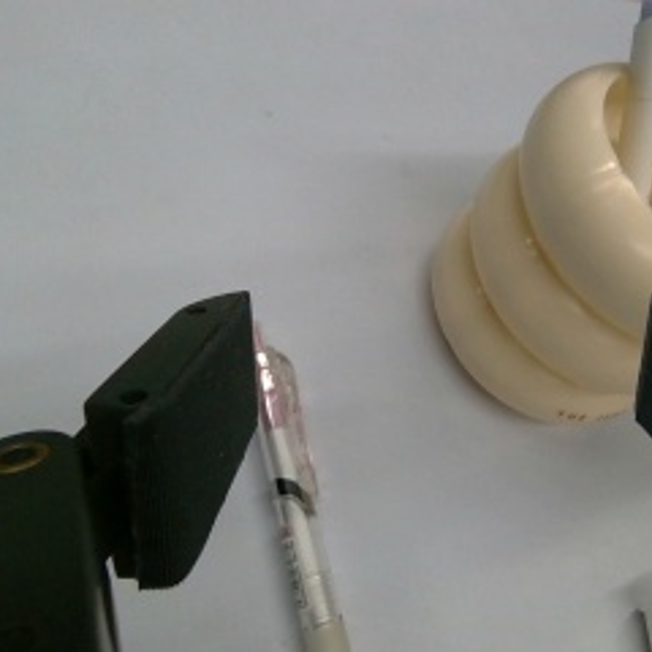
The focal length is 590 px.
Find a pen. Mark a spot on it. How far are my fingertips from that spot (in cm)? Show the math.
Where the fingertips would meet: at (462, 336), depth ≈ 11.2 cm
Pen: at (292, 479), depth ≈ 17.8 cm
Ahead = object depth − fingertip depth = 17.8 − 11.2 = 6.6 cm
Right of the fingertips ≈ -4.5 cm
Down from the fingertips ≈ 4.4 cm
Straight-line distance = √(ahead² + right² + down²) = √(6.6² + (-4.5)² + 4.4²) = 9.1 cm
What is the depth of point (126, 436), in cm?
6.7
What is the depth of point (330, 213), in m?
0.24
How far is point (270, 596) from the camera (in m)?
0.17
